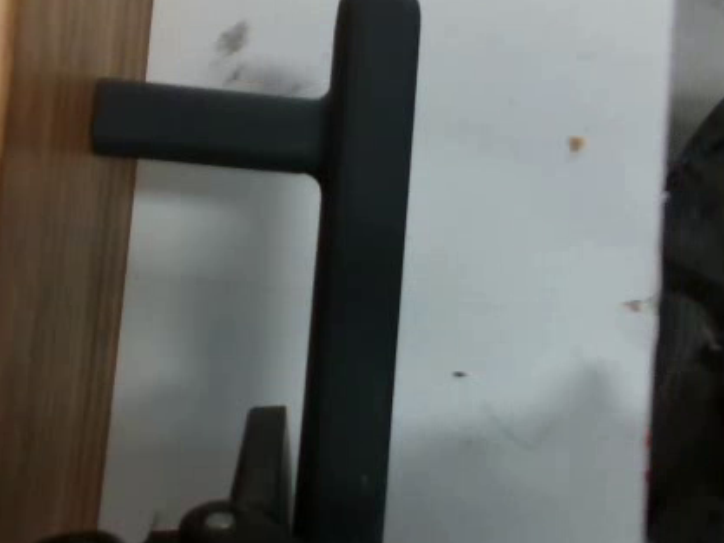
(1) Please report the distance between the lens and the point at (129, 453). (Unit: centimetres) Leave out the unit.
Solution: 23.4
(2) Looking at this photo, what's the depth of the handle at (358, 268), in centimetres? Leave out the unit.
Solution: 16.0
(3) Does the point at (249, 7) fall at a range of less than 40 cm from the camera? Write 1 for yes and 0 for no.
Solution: 1
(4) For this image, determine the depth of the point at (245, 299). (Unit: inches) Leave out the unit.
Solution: 9.4
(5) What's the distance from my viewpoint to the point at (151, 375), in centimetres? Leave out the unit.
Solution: 23.6
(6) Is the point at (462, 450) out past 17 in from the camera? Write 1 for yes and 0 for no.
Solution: 0
